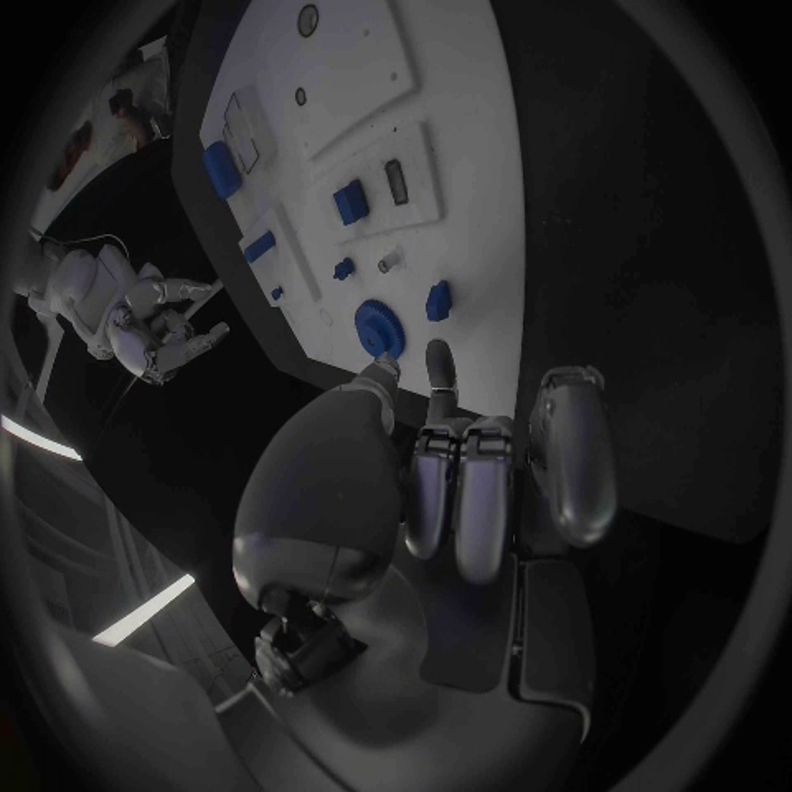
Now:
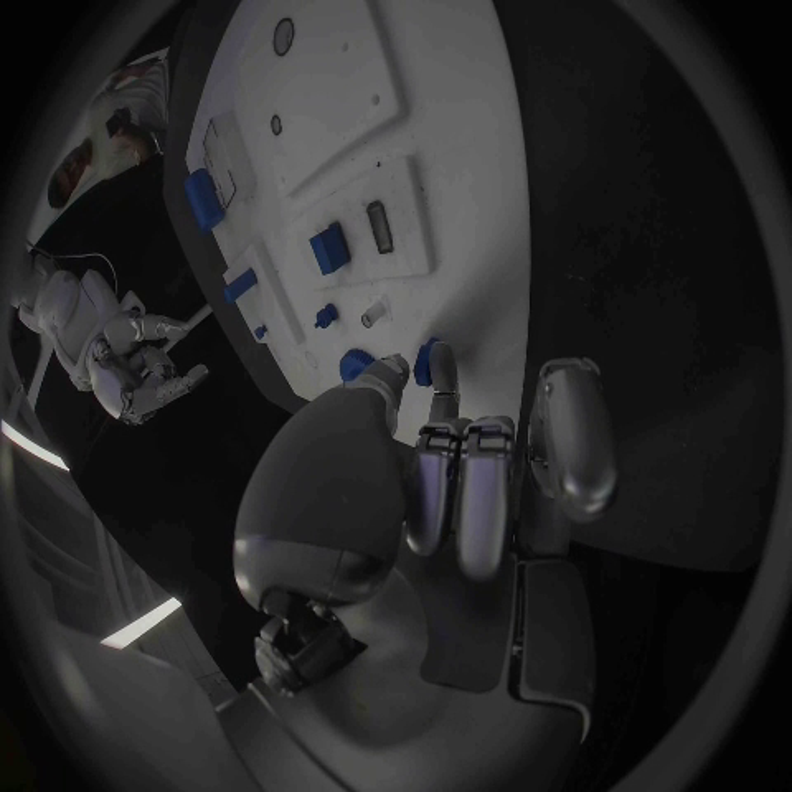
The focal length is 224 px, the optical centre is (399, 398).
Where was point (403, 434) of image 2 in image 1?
[414, 383]
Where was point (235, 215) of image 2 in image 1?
[253, 182]
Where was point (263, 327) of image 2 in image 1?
[279, 289]
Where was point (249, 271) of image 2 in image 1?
[268, 233]
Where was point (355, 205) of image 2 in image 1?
[374, 164]
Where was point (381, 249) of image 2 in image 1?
[398, 201]
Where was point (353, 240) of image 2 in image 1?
[372, 194]
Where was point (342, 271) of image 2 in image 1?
[360, 223]
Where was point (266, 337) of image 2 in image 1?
[281, 299]
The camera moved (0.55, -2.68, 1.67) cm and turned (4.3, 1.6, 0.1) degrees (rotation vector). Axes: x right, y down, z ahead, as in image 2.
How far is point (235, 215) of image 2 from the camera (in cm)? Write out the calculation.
Same point in image 1: (253, 182)
Lens distortion: too large to triangulate
Estimated depth ~ 18.4 cm
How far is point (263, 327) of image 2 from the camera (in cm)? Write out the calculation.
Same point in image 1: (279, 289)
Lens distortion: too large to triangulate
Estimated depth ~ 26.5 cm
